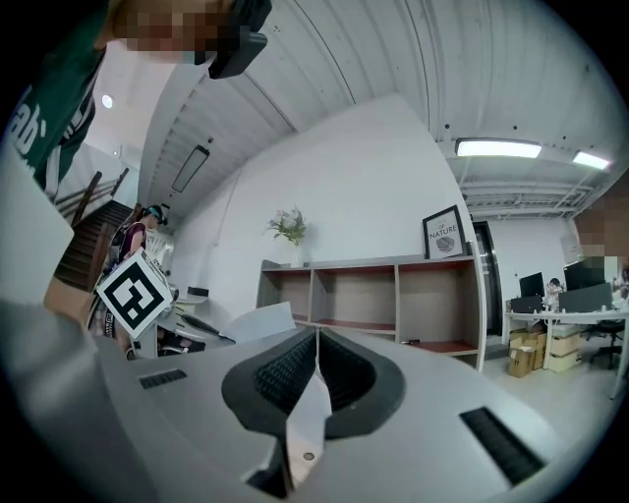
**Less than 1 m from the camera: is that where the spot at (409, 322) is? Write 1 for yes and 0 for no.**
1

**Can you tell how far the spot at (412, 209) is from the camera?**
0.604 m

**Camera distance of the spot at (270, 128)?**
1.468 m

